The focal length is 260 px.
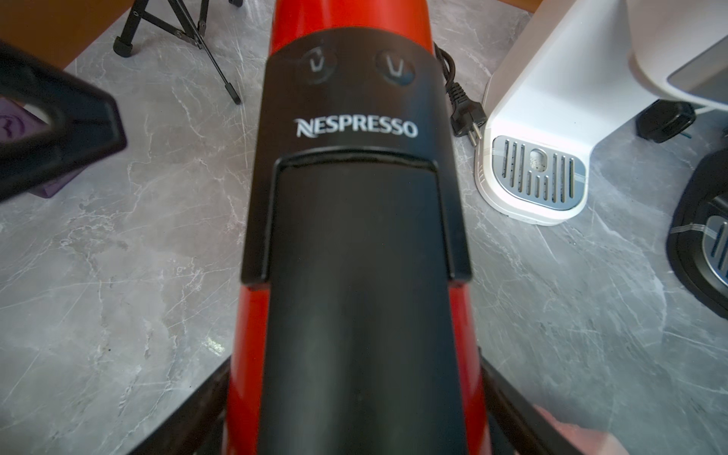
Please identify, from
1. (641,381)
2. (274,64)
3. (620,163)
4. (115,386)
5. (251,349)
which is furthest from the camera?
(620,163)

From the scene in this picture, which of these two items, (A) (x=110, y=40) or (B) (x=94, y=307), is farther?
(A) (x=110, y=40)

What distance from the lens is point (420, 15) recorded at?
0.109 m

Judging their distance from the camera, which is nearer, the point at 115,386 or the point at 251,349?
the point at 251,349

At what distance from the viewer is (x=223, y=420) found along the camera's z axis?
0.066 meters

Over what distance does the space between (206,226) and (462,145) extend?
0.307 m

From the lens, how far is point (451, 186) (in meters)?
0.077

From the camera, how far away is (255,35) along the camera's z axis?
356 millimetres

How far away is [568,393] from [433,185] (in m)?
0.285

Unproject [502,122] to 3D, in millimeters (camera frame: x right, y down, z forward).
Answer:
(169, -107, 293)

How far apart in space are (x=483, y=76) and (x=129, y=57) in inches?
18.64

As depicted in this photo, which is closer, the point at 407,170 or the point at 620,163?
the point at 407,170

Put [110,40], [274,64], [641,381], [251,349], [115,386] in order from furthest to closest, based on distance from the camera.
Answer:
[110,40], [641,381], [115,386], [274,64], [251,349]

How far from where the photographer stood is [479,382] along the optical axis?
69 mm

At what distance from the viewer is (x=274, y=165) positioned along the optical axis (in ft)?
0.245

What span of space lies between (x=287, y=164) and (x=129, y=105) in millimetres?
367

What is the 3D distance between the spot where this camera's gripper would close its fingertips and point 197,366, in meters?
0.206

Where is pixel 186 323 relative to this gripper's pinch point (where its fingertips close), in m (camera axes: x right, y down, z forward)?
(-0.158, 0.038, 0.143)

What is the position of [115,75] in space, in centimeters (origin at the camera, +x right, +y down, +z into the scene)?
(-30.4, -17.3, 32.3)

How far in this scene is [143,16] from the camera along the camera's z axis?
11.80 inches

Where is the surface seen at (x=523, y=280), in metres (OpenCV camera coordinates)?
(0.175, 0.056, 0.266)

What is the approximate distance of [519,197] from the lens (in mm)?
270

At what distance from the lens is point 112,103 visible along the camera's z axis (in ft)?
0.245

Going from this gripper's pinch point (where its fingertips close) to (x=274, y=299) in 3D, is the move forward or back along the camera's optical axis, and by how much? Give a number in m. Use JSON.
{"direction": "back", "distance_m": 0.033}

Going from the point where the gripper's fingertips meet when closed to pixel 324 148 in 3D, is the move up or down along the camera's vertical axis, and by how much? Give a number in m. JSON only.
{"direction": "up", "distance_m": 0.070}

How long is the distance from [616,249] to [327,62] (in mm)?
367

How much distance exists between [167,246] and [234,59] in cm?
24.2
